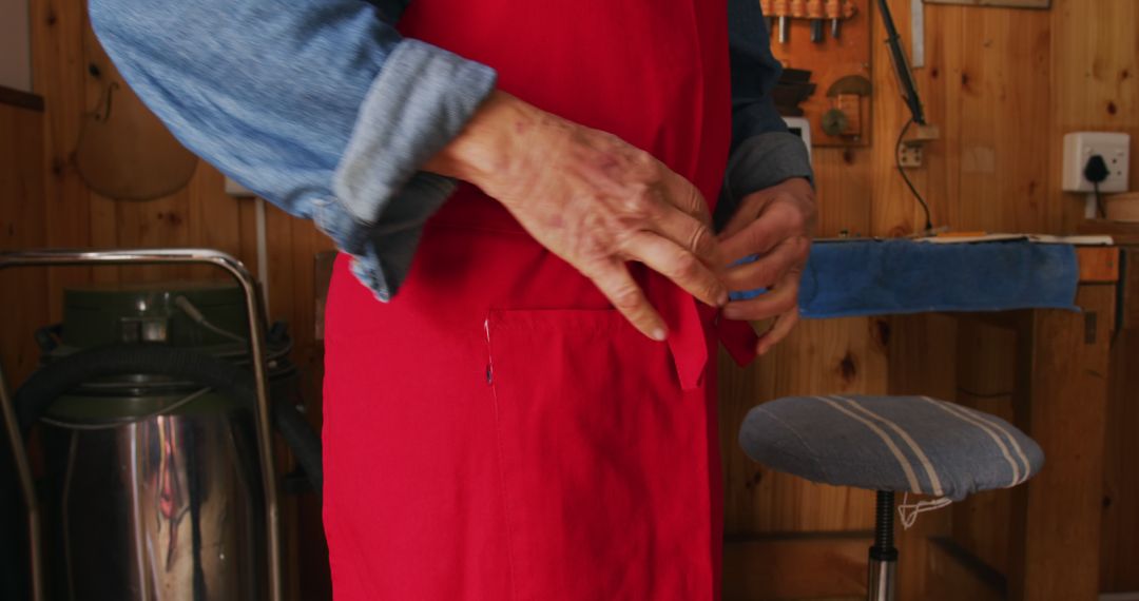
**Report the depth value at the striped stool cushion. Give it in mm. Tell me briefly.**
The distance between the lens and the striped stool cushion is 1186 mm.

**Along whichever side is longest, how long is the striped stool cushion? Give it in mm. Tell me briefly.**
Measured end to end, the striped stool cushion is approximately 350 mm.

